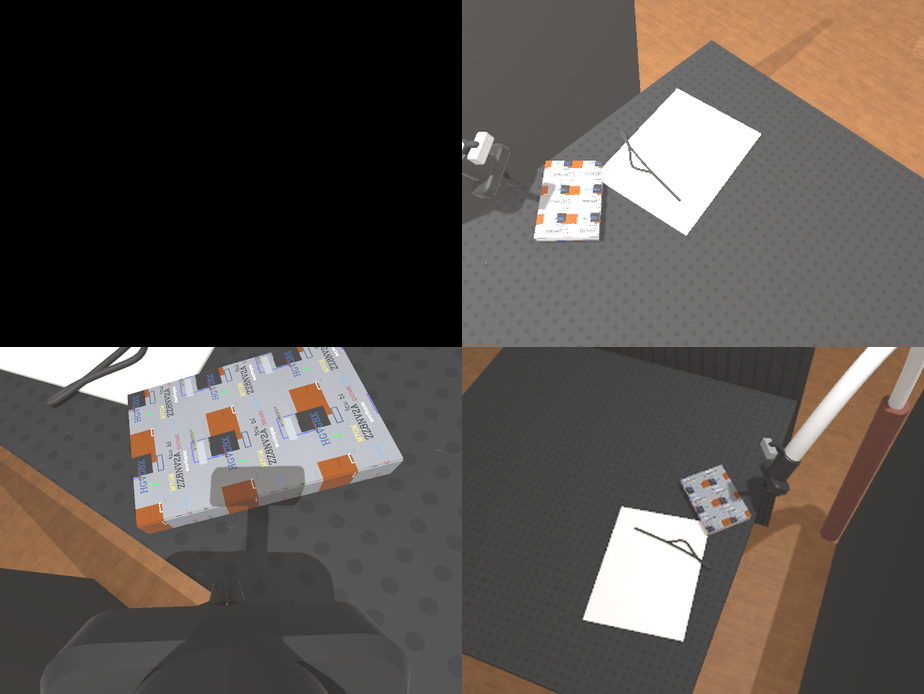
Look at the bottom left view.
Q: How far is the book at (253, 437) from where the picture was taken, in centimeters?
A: Its depth is about 17.7 cm.
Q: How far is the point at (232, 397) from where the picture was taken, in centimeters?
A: Its depth is about 19.3 cm.
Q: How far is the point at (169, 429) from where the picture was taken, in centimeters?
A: Its depth is about 19.1 cm.
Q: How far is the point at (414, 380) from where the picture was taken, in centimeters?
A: Its depth is about 19.4 cm.
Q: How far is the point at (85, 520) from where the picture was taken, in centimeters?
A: Its depth is about 117.0 cm.
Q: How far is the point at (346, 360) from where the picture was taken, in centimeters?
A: Its depth is about 18.8 cm.
